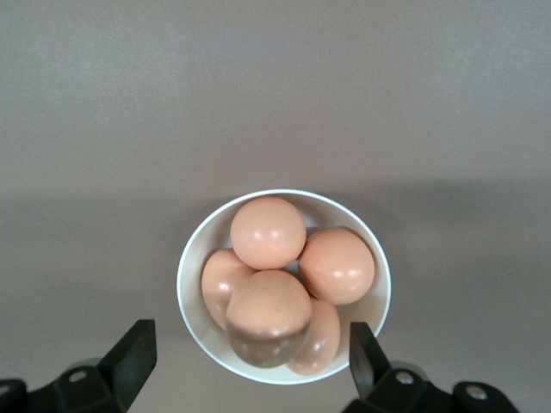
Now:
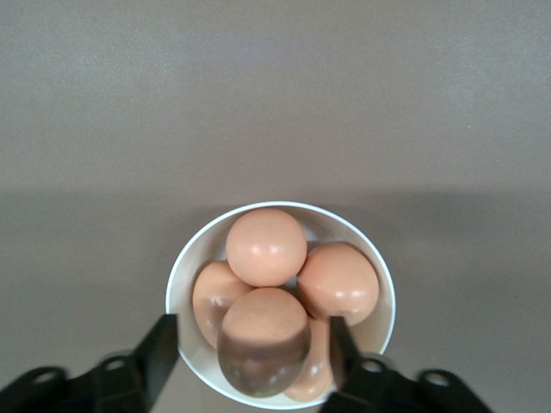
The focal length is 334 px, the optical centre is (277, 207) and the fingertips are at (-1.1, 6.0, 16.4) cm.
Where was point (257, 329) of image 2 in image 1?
[261, 307]
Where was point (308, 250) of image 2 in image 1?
[308, 235]
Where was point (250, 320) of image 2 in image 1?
[255, 299]
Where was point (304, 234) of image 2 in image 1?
[303, 220]
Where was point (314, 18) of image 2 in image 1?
[305, 15]
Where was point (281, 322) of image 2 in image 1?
[283, 300]
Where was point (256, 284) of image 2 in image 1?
[259, 267]
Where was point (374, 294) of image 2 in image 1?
[371, 273]
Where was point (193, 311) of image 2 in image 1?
[202, 296]
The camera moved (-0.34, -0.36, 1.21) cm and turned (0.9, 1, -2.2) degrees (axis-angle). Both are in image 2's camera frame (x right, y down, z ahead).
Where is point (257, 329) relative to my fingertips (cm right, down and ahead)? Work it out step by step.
Match in image 1: (261, 307)
Lens distortion: small
With the camera's turn undone = (261, 307) rotated by (-0.9, -1, 2.2) degrees = (251, 312)
Parallax in y = 312 - 329 = -17 px
Pixels from centre = 312 - 207 = 105 px
Depth = (focal length * move down - pixels from centre * move ahead) / parallax = (334 * (-0.36) - 105 * 1.21) / (-17) = (-120.24 - 127.05) / (-17) = -247.29 / (-17) = 14.5 cm
Right of the camera = (x - centre x) * depth / focal length = (257 - 277) * 14.5 / 334 = -0.9 cm
Down from the camera = (y - centre y) * depth / focal length = (329 - 207) * 14.5 / 334 = 5.3 cm
From the fingertips = (right, down, depth) - fingertips = (-0.9, 5.3, 14.5) - (-1.1, 6.0, 16.4) = (0.2, -0.7, -1.9) cm
Between the fingers? yes
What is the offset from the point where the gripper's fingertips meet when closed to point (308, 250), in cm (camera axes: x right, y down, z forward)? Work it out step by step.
Match in image 1: (308, 235)
Lens distortion: small
With the camera's turn undone = (308, 235) rotated by (-0.9, -1, 2.2) degrees = (301, 241)
Parallax in y = 241 - 250 = -9 px, too small to triangulate
Estimated depth ≈ 19.4 cm
Right of the camera = (x - centre x) * depth / focal length = (308 - 277) * 19.4 / 334 = 1.8 cm
Down from the camera = (y - centre y) * depth / focal length = (250 - 207) * 19.4 / 334 = 2.5 cm
From the fingertips = (right, down, depth) - fingertips = (1.8, 2.5, 19.4) - (-1.1, 6.0, 16.4) = (2.9, -3.5, 3.0) cm
Between the fingers? no
